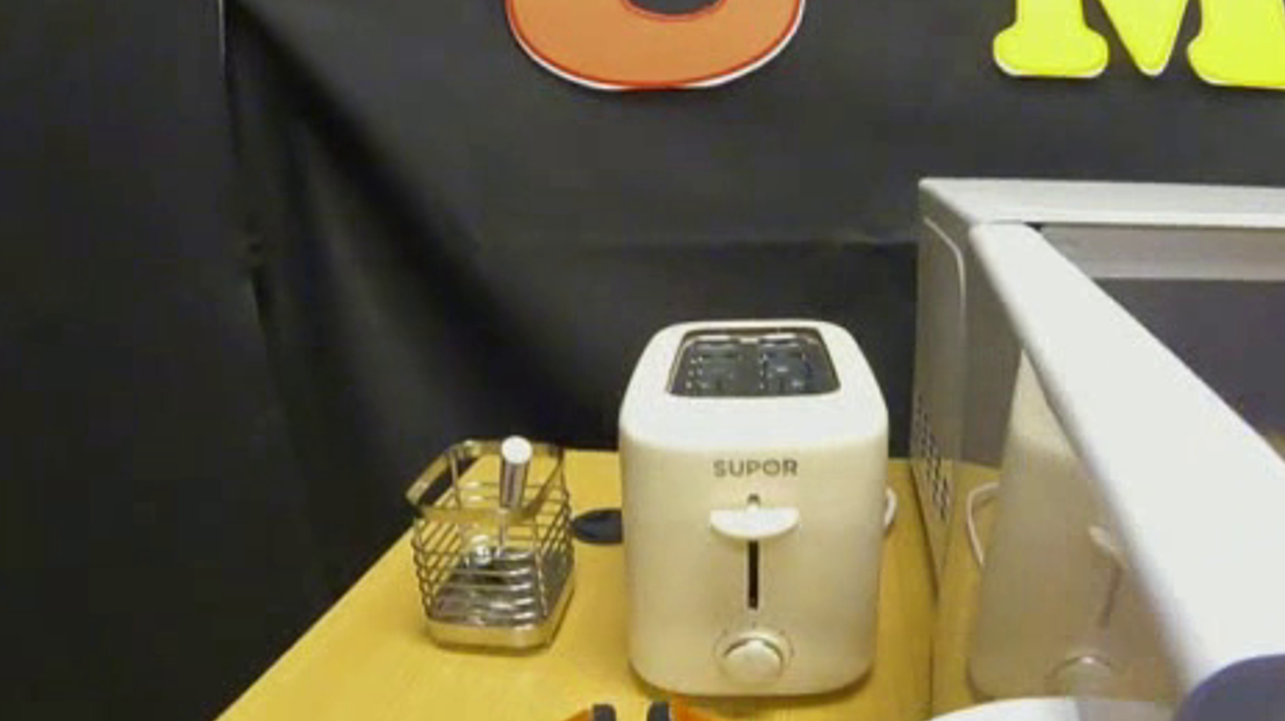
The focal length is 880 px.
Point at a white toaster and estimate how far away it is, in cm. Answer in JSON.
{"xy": [759, 411], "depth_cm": 39.0}
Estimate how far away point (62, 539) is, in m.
0.619
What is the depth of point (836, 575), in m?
0.379
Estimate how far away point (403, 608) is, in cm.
48.6
